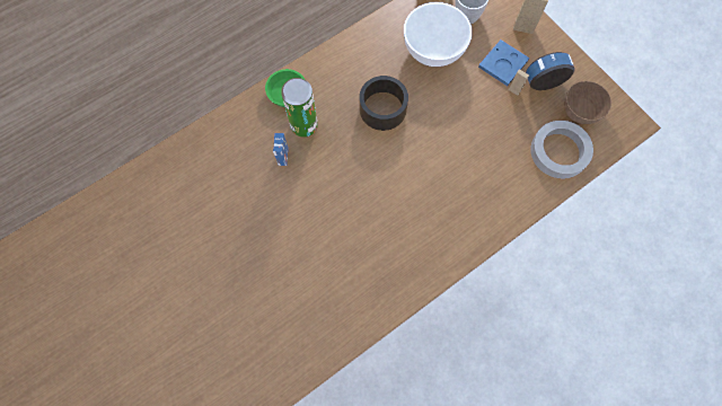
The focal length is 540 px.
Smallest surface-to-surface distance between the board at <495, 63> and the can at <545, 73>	2 cm
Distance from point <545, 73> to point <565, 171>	19 cm
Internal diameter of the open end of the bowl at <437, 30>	12 cm
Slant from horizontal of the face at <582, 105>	1°
